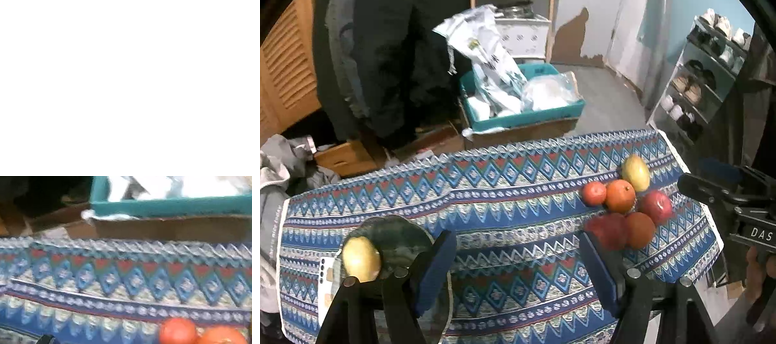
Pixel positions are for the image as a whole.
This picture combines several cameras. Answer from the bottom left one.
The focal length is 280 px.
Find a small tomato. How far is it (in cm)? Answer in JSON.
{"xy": [177, 336], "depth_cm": 30.6}
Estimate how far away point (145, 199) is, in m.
0.52
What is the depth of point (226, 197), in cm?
50.5
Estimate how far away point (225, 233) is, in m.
0.58
